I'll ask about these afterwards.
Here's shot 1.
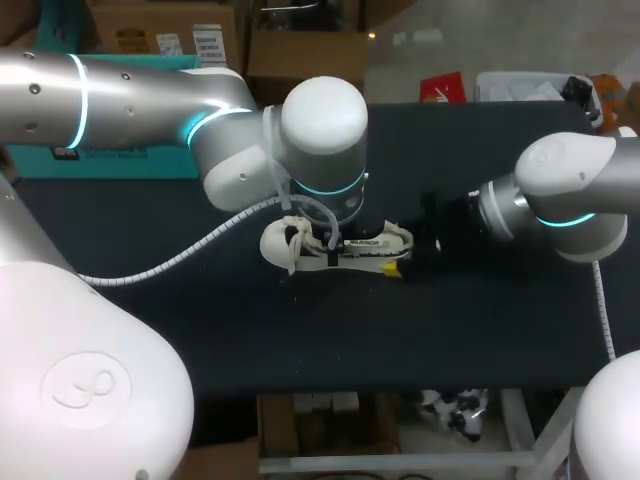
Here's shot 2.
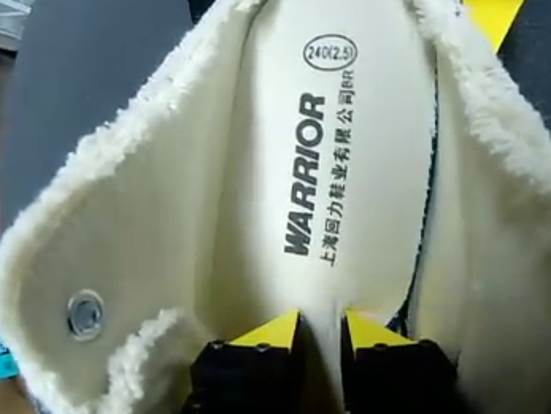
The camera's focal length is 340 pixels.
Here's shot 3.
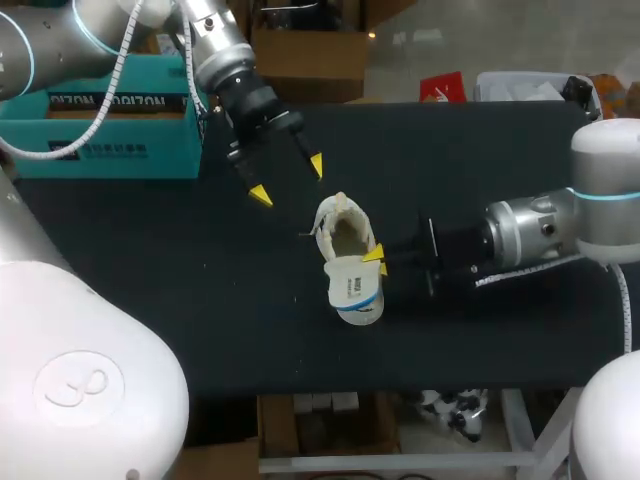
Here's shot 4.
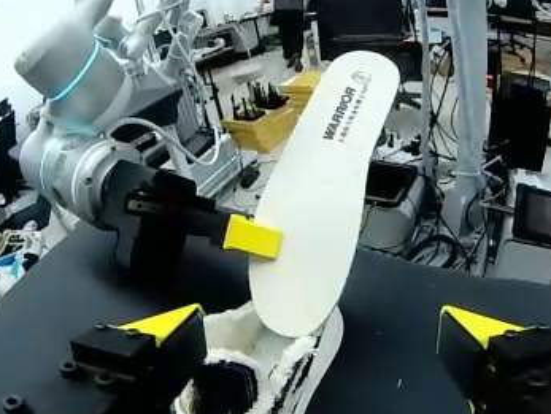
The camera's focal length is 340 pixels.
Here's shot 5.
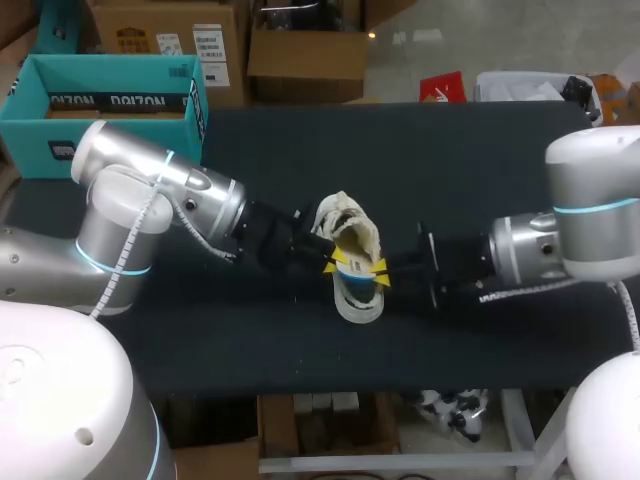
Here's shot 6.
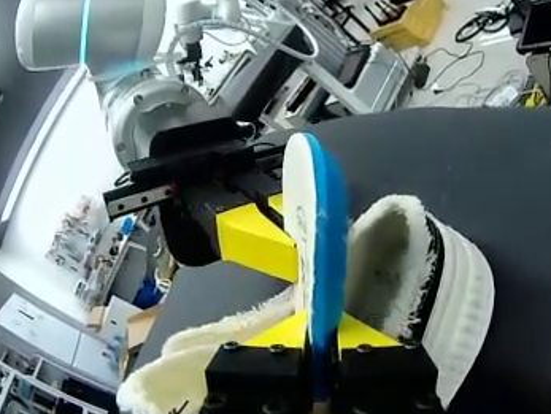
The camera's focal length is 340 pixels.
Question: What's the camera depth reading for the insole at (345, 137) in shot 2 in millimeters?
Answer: Approximately 87 mm

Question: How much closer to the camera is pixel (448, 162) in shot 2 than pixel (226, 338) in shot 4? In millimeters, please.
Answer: 175 mm

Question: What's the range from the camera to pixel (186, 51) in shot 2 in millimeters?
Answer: Approximately 80 mm

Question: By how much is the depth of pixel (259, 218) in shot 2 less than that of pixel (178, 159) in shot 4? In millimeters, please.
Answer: 1504 mm

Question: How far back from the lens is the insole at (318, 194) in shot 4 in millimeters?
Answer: Approximately 247 mm

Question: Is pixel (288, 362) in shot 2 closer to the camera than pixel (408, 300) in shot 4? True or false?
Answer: True

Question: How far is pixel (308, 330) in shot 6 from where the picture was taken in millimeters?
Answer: Approximately 101 mm

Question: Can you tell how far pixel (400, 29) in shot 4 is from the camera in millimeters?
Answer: Approximately 1274 mm

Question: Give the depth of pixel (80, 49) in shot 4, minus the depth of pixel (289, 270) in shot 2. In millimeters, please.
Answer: 193 mm

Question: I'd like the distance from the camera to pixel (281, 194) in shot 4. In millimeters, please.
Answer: Approximately 259 mm

